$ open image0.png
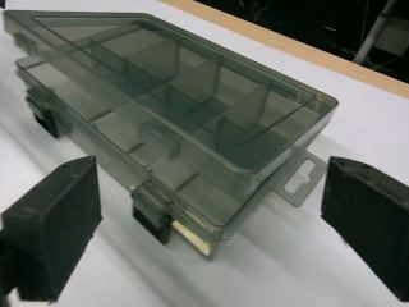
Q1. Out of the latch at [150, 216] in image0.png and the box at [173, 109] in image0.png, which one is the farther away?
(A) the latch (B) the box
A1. B

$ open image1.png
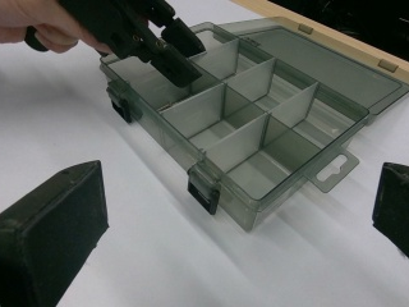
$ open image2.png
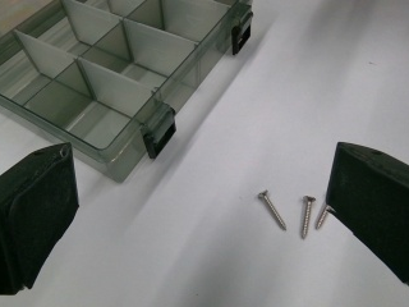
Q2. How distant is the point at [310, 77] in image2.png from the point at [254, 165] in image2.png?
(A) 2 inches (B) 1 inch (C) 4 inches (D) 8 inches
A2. C

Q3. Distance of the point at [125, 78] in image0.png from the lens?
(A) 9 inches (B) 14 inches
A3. A

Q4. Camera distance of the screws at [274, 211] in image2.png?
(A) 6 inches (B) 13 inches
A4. A

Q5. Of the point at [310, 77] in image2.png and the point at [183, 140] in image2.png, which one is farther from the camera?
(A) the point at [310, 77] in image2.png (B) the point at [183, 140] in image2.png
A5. A

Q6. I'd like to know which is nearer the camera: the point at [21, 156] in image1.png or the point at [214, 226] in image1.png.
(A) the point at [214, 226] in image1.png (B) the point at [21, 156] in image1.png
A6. A

